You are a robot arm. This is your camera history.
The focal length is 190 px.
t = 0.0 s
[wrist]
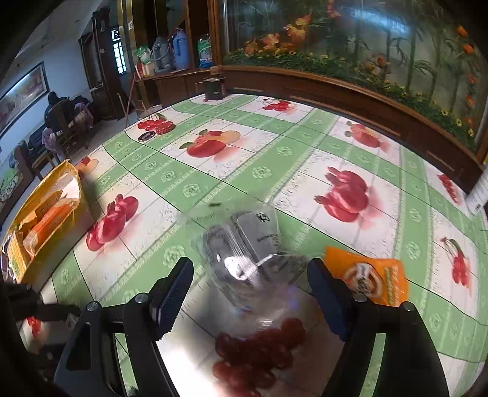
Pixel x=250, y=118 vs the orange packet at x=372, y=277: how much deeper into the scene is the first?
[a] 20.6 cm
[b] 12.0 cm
[a]

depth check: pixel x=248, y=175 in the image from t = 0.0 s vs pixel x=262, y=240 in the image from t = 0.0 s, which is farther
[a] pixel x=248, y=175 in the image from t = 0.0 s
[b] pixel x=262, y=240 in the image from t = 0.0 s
[a]

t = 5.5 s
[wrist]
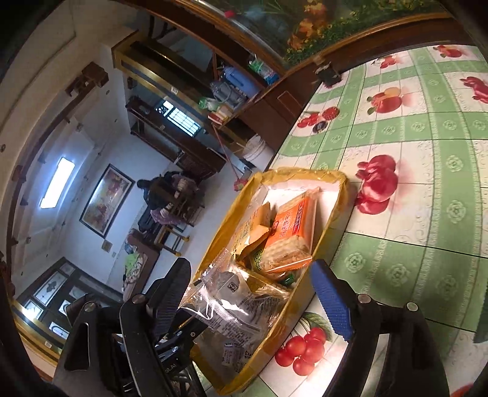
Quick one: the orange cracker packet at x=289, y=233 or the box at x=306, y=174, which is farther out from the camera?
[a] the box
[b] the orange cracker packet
[a]

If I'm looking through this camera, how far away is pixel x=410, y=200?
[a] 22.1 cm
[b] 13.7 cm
[b]

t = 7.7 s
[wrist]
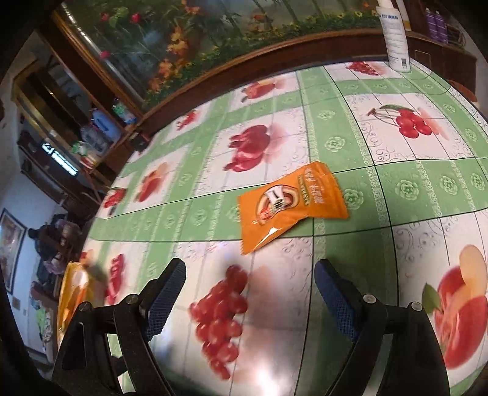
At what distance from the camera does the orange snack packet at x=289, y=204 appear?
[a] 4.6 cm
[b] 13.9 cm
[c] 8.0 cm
[b]

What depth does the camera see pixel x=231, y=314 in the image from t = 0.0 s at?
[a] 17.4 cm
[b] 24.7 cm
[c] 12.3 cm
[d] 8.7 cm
[c]

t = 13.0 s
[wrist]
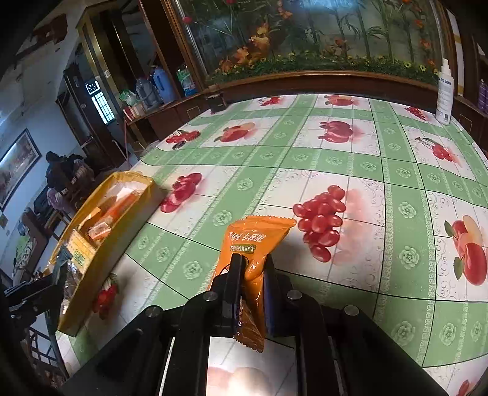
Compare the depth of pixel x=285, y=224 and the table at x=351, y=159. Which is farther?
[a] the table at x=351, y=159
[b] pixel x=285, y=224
[a]

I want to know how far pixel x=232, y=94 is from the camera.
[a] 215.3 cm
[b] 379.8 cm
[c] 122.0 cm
[c]

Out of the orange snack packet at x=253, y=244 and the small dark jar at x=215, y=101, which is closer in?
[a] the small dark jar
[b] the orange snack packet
[b]

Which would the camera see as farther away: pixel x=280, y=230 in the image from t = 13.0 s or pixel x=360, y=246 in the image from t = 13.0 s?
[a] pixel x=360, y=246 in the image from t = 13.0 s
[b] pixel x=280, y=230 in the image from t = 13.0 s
[a]

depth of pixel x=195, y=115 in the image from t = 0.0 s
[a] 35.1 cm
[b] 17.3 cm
[a]

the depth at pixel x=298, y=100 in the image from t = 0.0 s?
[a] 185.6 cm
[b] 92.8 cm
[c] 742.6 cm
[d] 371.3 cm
[b]

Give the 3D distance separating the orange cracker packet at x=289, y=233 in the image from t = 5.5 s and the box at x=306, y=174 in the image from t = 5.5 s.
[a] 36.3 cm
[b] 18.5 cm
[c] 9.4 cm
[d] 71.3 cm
[c]

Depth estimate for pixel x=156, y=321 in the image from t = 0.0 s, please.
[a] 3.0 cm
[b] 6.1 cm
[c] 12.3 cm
[b]

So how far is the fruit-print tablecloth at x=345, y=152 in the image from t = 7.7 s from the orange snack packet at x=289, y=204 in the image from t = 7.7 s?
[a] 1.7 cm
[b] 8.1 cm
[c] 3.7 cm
[b]

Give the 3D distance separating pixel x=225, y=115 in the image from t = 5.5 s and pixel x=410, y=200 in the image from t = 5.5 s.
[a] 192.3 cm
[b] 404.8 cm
[a]

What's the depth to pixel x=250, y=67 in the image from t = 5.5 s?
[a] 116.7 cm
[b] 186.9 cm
[a]

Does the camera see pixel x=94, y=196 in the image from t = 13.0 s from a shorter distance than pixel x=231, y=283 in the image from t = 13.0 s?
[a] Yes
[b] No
[b]

